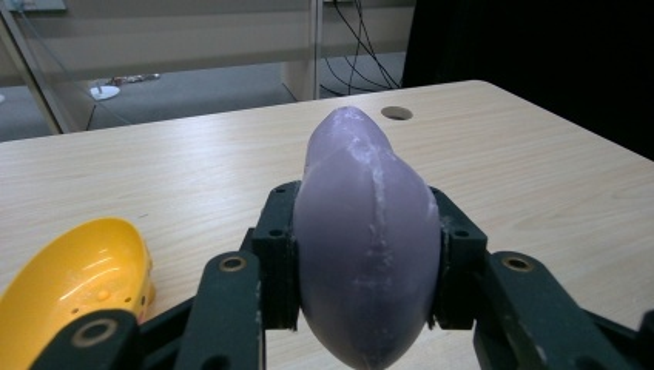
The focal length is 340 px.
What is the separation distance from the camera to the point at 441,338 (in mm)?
240

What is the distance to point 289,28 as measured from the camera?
5.944 ft

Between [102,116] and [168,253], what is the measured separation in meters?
2.326

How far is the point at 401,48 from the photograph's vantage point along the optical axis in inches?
79.19

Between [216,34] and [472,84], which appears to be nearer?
[472,84]

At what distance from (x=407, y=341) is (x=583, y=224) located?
370 mm

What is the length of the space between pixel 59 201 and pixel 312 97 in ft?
5.977

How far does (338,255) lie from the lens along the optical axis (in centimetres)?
6.8

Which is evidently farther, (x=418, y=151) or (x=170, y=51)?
(x=170, y=51)

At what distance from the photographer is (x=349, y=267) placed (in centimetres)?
6.7

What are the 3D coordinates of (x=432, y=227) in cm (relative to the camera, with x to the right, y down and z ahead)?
(2.3, 0.9, 7.3)

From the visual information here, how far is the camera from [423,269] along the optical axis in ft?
0.230

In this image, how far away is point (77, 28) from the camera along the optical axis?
146.1cm

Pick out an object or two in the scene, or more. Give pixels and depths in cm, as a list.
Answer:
- pale purple egg-shaped shell [363,216]: 6.5 cm

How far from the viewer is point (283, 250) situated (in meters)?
0.075

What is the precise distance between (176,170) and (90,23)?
155.2 cm

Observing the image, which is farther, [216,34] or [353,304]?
[216,34]

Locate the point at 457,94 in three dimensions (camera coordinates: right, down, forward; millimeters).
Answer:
(243, -169, 623)
